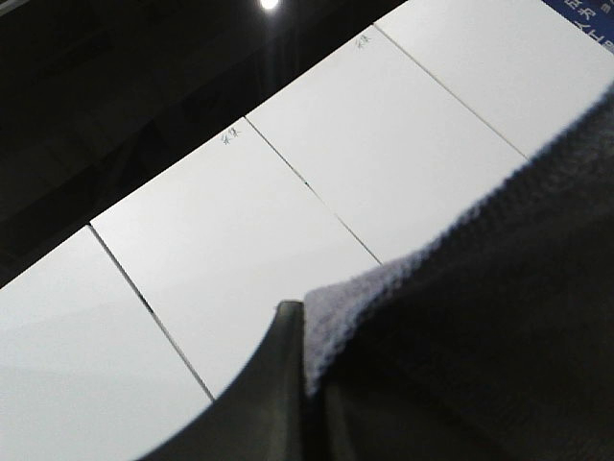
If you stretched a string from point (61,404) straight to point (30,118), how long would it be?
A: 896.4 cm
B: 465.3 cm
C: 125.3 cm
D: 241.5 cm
D: 241.5 cm
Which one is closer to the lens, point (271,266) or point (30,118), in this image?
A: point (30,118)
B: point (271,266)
B: point (271,266)
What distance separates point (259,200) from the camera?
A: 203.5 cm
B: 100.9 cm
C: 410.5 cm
B: 100.9 cm
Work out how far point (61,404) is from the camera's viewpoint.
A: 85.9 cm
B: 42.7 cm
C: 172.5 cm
A: 85.9 cm
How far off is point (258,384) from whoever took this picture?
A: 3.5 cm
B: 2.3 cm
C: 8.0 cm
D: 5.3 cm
C: 8.0 cm
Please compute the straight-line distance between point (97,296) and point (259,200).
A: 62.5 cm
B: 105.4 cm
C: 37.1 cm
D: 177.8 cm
C: 37.1 cm
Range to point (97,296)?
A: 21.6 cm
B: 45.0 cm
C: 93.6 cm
C: 93.6 cm
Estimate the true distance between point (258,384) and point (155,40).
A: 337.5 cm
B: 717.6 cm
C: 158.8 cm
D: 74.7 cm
A: 337.5 cm
